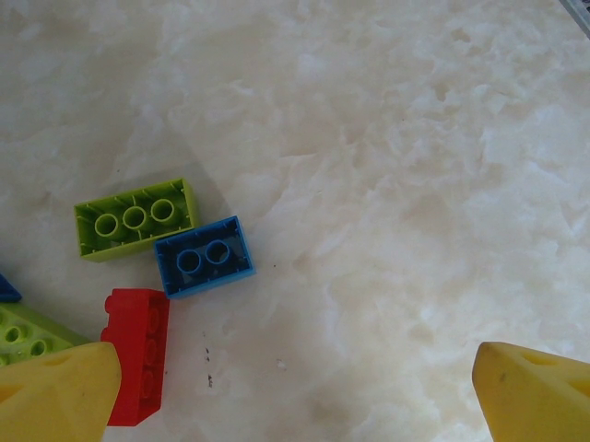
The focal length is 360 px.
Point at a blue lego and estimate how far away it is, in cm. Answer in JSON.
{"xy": [207, 257], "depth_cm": 19.5}
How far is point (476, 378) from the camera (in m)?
0.09
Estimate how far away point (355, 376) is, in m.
0.20
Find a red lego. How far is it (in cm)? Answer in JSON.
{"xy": [135, 331], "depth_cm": 17.7}
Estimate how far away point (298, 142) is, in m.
0.24
